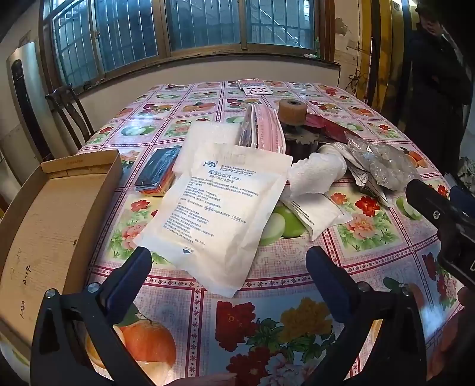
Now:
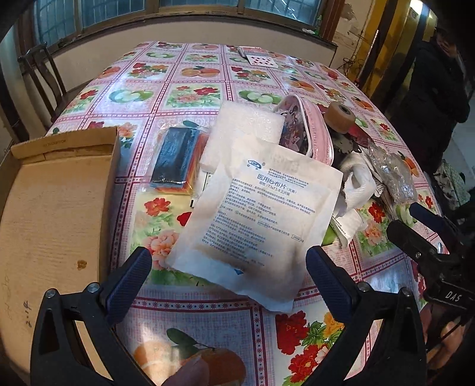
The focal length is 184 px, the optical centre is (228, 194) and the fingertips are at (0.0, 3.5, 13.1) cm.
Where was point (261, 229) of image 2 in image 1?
[206, 212]
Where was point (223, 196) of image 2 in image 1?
[182, 191]
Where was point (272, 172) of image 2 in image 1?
[224, 167]
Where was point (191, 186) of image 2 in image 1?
[166, 189]
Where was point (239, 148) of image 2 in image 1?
[200, 153]
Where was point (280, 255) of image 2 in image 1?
[219, 235]
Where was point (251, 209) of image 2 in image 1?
[199, 197]
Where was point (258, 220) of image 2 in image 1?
[204, 205]
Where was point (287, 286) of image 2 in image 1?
[229, 269]
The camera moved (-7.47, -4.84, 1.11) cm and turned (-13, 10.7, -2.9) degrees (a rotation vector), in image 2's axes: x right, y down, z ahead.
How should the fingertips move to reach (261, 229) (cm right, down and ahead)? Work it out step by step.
In image 1: (206, 212)
Lens distortion: small
Corrected for the turn = (206, 212) rotated by (13, -10.7, 2.9) degrees = (170, 168)
Shift in x = 170 - 261 = -91 px
Pixels from centre = 170 - 228 = -58 px
Depth = (focal length * move right - pixels from centre * move ahead) / shift = (184 * (-7.47) - (-58) * 1.11) / (-91) = (-1374.48 - (-64.38)) / (-91) = -1310.1 / (-91) = 14.4 cm
Right of the camera = (x - centre x) * depth / focal length = (261 - 228) * 14.4 / 184 = 2.6 cm
Down from the camera = (y - centre y) * depth / focal length = (229 - 194) * 14.4 / 184 = 2.7 cm
From the fingertips = (right, down, depth) - fingertips = (2.6, 2.7, 14.4) - (0.0, 3.5, 13.1) = (2.6, -0.8, 1.3) cm
Between the fingers? maybe
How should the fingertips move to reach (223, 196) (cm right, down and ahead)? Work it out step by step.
In image 1: (182, 191)
Lens distortion: small
Corrected for the turn = (182, 191) rotated by (13, -10.7, 2.9) degrees = (142, 143)
Shift in x = 142 - 223 = -81 px
Pixels from centre = 142 - 228 = -86 px
Depth = (focal length * move right - pixels from centre * move ahead) / shift = (184 * (-7.47) - (-86) * 1.11) / (-81) = (-1374.48 - (-95.46)) / (-81) = -1279.02 / (-81) = 15.8 cm
Right of the camera = (x - centre x) * depth / focal length = (223 - 228) * 15.8 / 184 = -0.4 cm
Down from the camera = (y - centre y) * depth / focal length = (196 - 194) * 15.8 / 184 = 0.2 cm
From the fingertips = (right, down, depth) - fingertips = (-0.4, 0.2, 15.8) - (0.0, 3.5, 13.1) = (-0.4, -3.3, 2.7) cm
Between the fingers? no
